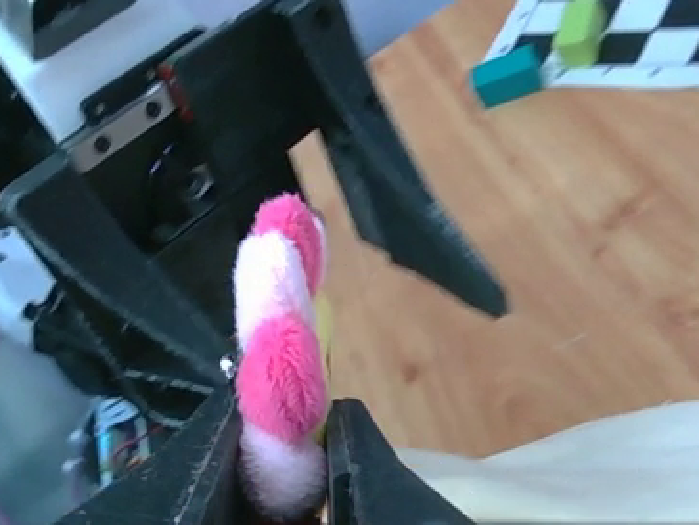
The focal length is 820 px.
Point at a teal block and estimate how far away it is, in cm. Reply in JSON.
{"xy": [508, 75], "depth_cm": 61.9}
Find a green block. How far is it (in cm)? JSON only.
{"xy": [583, 27], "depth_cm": 60.2}
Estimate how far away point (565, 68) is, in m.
0.622
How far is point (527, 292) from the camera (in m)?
0.530
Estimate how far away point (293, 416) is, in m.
0.113
